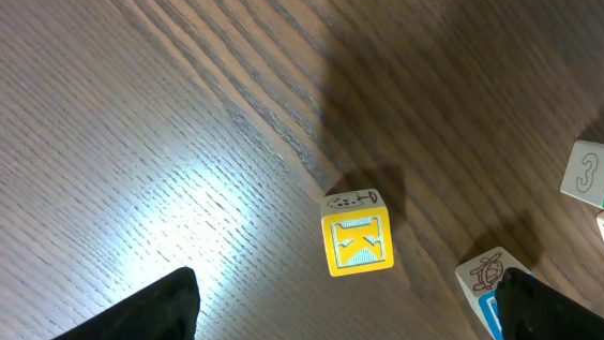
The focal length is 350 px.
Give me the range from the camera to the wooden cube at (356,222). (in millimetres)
154 mm
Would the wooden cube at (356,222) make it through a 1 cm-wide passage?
No
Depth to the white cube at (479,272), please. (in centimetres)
18.3 cm
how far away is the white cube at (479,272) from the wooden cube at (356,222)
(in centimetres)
7.9 cm
